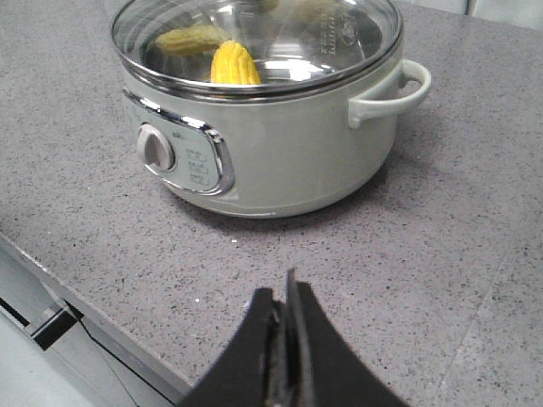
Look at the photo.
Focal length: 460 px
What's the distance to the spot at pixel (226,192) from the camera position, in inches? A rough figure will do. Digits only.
14
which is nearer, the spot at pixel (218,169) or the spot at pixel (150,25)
spot at pixel (218,169)
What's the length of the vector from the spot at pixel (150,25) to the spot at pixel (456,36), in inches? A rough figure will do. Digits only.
17
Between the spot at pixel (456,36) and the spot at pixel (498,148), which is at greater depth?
spot at pixel (456,36)
